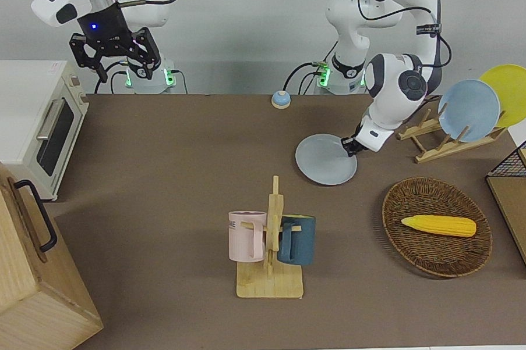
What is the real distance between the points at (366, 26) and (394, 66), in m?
0.43
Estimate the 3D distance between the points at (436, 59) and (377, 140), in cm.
24.0
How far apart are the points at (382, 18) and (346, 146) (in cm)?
47.5
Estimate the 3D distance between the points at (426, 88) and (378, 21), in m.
0.48
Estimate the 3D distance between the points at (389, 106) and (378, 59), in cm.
12.8
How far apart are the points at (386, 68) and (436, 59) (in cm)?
13.6
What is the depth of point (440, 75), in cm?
86.1
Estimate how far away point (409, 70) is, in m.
0.79
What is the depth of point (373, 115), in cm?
88.3
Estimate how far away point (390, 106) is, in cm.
81.8
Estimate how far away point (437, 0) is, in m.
0.83
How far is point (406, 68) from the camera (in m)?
0.81
